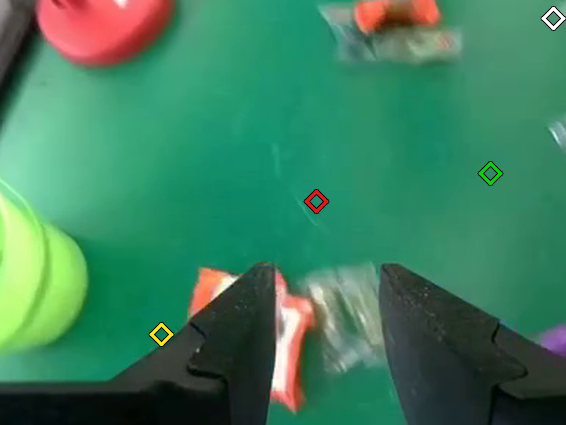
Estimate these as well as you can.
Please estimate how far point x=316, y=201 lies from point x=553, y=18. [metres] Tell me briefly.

Approximately 0.263 m.

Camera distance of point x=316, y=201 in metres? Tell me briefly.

The camera is 0.409 m from point x=316, y=201.

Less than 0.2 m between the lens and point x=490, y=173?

no

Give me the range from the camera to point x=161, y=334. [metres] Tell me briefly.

Its depth is about 0.406 m.

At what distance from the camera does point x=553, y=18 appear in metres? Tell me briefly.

Somewhere near 0.409 m.

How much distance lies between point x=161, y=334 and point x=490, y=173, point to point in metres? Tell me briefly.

~0.303 m

